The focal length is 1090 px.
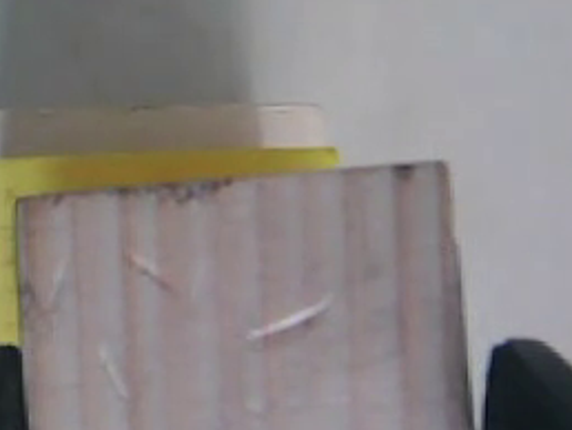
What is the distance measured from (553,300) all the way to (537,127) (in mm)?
53

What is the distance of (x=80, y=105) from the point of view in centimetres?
31.7

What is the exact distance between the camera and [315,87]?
0.33 m

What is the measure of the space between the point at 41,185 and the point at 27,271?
65 mm

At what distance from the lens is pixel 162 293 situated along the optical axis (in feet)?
0.38

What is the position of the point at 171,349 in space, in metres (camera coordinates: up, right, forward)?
(-0.014, -0.012, 0.115)

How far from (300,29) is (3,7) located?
8.9cm

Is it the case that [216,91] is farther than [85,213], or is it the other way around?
[216,91]

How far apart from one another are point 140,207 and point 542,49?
0.25 m

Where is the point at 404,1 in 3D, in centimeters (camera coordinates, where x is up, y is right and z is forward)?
(6.6, 3.7, 33.6)

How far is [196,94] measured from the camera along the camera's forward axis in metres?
0.32

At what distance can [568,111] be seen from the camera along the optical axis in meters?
0.35

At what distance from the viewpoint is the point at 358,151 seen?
1.091 feet

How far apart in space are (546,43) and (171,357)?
258 mm

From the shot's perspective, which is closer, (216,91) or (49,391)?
(49,391)

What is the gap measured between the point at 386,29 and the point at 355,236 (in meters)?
0.23

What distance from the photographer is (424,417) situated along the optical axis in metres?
0.12

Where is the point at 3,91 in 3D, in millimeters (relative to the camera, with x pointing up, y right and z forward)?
(36, -82, 313)

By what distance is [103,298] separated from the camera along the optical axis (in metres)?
0.11

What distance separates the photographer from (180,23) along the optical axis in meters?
0.32
